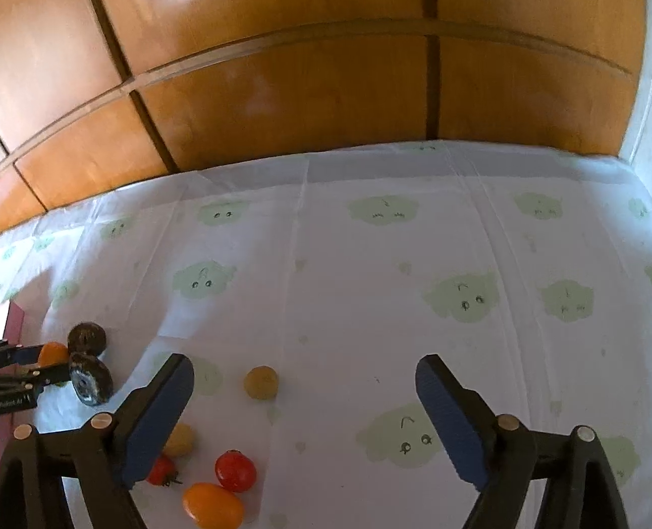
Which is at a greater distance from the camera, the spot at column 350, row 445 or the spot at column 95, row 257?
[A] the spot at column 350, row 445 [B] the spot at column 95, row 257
[B] the spot at column 95, row 257

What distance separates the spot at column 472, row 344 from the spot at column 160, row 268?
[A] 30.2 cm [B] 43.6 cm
[A] 30.2 cm

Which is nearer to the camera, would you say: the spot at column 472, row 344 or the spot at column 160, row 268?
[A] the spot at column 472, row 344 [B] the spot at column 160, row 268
[A] the spot at column 472, row 344

